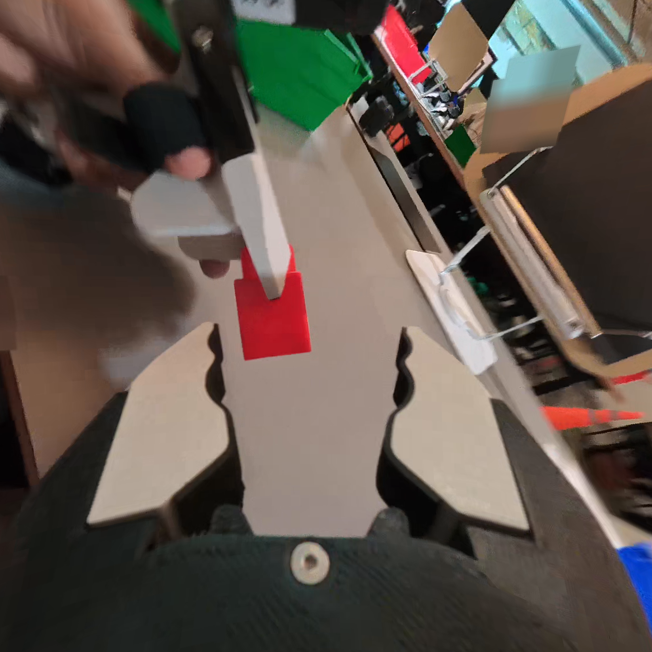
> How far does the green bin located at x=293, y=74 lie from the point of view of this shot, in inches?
Approx. 15.4in
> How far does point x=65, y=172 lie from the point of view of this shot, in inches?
Approx. 6.4in
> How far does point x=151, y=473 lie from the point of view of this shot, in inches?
Approx. 2.5in
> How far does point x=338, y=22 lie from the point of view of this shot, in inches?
Approx. 6.9in
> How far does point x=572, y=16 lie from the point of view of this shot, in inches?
Approx. 208.8in
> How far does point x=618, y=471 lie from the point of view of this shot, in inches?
Approx. 136.4in
